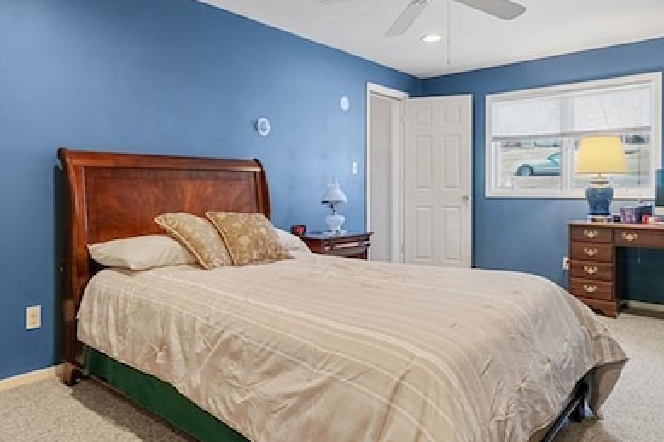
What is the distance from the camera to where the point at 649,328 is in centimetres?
406

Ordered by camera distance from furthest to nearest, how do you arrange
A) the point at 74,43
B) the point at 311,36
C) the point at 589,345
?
the point at 311,36, the point at 74,43, the point at 589,345

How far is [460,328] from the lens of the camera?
1.65m

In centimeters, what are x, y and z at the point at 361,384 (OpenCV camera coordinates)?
(8, 48, 146)

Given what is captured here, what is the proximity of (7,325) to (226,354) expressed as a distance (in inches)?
63.3

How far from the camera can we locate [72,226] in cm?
266

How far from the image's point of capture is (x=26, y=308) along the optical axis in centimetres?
268

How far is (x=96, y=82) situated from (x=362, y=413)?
2.60m

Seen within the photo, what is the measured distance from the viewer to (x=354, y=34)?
4.26 meters

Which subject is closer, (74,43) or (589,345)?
(589,345)

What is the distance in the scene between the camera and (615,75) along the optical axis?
4.67m

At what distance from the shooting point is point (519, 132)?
5.35 m

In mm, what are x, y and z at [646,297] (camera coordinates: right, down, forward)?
(2846, 684, 4673)

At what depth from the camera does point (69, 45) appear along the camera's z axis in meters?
2.77

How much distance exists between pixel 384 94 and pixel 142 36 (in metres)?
3.00

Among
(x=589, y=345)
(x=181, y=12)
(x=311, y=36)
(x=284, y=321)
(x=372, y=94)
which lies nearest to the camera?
(x=284, y=321)

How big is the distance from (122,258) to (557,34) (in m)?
4.04

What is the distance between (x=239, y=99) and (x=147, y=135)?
2.88 ft

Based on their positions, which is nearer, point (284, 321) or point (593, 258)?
point (284, 321)

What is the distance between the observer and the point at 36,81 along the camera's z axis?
2649 mm

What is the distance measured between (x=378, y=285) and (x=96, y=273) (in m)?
1.62

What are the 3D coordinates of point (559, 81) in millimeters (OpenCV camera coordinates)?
(2279, -1431, 4982)

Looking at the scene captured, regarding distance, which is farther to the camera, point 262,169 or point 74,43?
point 262,169
